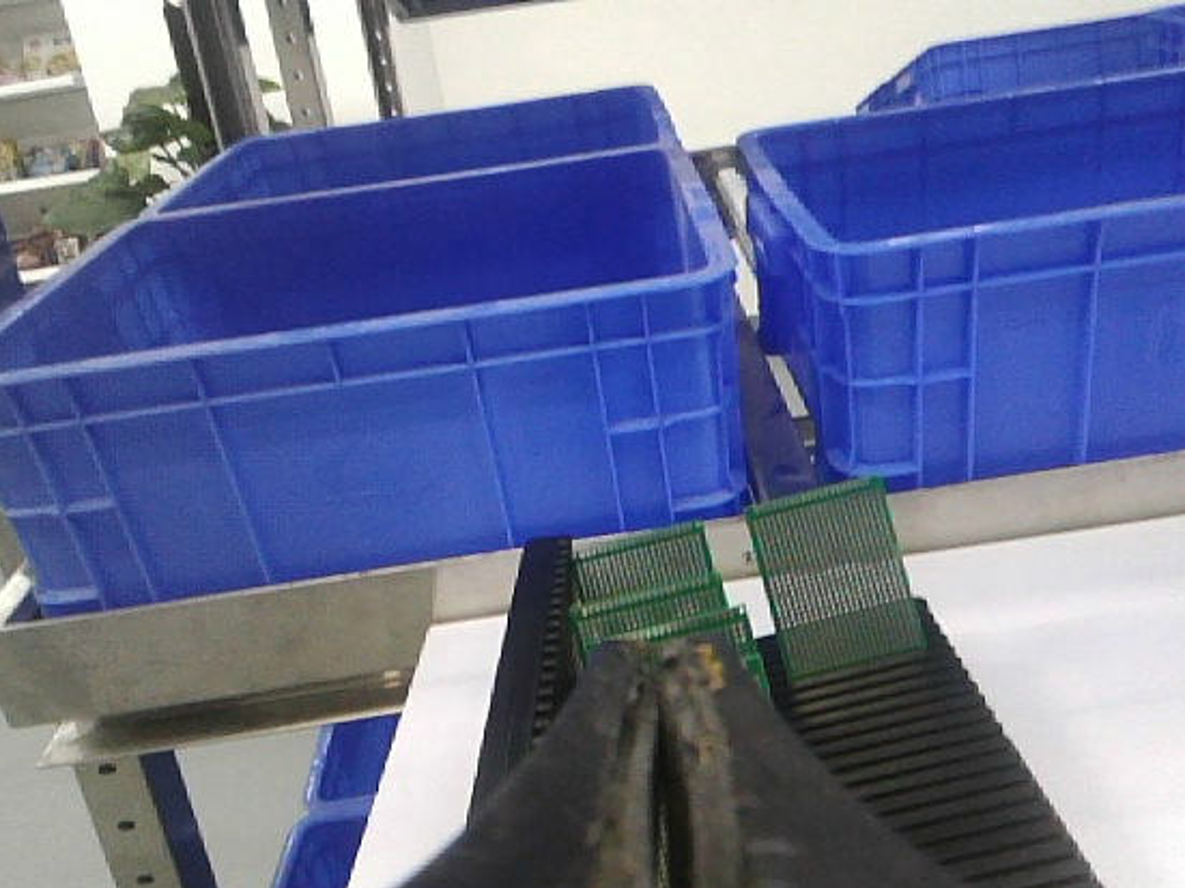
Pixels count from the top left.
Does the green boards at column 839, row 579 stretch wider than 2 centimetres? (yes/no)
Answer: Yes.
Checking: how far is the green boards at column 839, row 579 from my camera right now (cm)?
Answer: 44.5 centimetres from the camera.
